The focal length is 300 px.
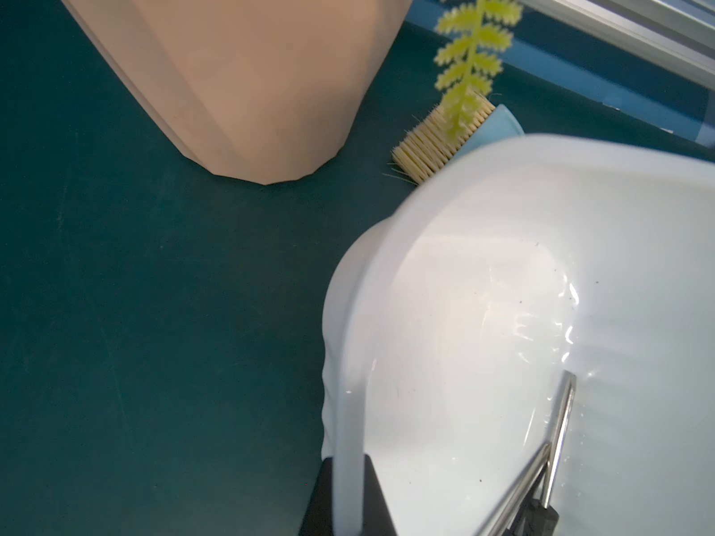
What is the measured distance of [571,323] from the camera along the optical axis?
15.9 cm

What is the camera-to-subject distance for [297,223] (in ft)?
0.69

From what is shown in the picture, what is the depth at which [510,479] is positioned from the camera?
16.5cm

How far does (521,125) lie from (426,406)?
0.811 feet

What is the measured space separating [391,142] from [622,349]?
19.1 centimetres

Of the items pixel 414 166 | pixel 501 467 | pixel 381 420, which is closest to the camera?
pixel 381 420

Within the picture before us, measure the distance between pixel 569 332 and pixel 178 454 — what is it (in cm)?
22.4

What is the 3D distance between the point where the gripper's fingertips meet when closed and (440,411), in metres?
0.08

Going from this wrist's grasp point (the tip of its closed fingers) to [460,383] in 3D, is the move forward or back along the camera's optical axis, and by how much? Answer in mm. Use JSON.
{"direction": "forward", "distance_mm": 61}

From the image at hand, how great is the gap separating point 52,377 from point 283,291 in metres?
0.14

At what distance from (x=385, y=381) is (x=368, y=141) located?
17.3 centimetres

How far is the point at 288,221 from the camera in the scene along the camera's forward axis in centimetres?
21.0

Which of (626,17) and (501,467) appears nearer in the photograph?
(501,467)

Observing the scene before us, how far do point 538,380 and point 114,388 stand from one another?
239 mm

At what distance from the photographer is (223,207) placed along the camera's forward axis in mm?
204

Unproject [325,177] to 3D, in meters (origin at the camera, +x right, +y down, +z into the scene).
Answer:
(-0.025, -0.062, 0.224)

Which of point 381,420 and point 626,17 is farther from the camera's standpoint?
point 626,17

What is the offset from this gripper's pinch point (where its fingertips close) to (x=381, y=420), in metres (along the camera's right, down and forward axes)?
(0.015, 0.015, 0.051)

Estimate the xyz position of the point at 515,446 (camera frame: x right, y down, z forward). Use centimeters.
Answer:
(8.7, 9.3, 16.6)

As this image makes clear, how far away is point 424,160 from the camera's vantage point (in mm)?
238

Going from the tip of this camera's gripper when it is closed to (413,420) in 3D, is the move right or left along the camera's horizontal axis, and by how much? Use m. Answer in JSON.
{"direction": "right", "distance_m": 0.031}

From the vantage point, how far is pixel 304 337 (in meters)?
0.19

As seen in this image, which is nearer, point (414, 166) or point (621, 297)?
point (621, 297)

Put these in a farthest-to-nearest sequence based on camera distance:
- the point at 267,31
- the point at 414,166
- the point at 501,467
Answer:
1. the point at 414,166
2. the point at 501,467
3. the point at 267,31

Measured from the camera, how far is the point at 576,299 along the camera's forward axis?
6.08 inches

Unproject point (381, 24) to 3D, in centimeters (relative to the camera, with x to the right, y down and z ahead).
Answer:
(1.1, -10.3, 14.0)

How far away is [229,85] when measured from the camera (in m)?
0.13
